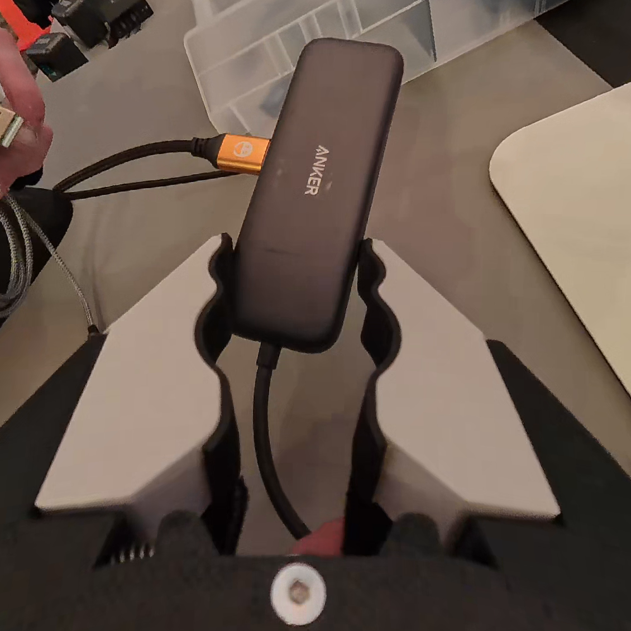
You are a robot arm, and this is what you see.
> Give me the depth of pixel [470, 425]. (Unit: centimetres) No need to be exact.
Its depth is about 8 cm.
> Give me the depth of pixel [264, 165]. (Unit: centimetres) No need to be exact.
Its depth is about 15 cm.
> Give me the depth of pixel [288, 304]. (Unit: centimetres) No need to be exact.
Its depth is about 14 cm.
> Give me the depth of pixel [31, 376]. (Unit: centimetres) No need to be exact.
Its depth is about 31 cm.
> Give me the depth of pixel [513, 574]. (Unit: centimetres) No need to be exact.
Its depth is about 6 cm.
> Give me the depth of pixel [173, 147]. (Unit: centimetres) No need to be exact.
Its depth is about 20 cm.
